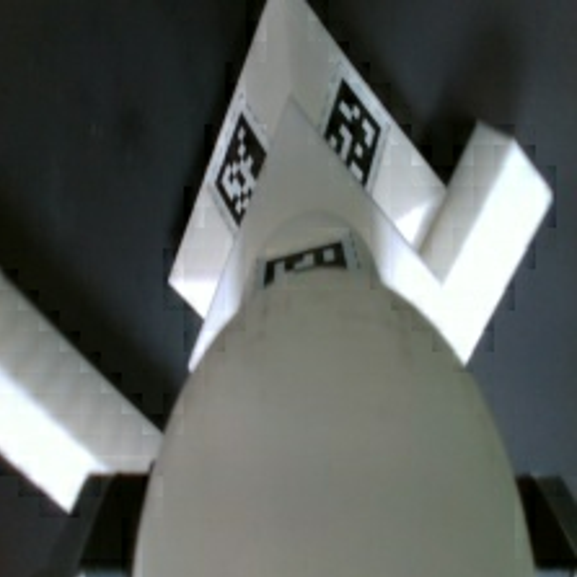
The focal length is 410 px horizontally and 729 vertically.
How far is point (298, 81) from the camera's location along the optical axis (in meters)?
0.159

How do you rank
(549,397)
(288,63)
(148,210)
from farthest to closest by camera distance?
1. (549,397)
2. (148,210)
3. (288,63)

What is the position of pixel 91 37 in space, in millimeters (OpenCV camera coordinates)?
(-80, -58, 168)

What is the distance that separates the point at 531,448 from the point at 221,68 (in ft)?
0.604

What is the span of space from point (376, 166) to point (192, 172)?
7.9 cm

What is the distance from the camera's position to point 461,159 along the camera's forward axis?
178 millimetres

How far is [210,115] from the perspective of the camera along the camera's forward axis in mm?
174

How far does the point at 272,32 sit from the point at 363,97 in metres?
0.039

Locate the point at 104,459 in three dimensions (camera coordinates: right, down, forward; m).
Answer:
(-0.077, 0.040, 0.172)

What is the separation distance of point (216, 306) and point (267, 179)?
28mm

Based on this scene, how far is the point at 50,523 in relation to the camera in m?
0.211

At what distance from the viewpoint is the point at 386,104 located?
175 millimetres

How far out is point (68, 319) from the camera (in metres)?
0.191

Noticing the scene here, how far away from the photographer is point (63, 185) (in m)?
0.179

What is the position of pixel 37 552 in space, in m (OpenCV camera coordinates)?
(-0.131, 0.077, 0.214)

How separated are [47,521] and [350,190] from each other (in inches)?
7.39

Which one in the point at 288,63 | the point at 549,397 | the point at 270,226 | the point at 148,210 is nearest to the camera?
the point at 270,226

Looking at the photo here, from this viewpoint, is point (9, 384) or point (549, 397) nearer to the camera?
point (9, 384)

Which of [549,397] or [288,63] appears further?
[549,397]

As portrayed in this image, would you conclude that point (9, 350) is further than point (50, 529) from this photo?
No

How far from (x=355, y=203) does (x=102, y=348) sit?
0.134m

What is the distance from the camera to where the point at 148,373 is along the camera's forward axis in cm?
19.7

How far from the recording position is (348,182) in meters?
0.118
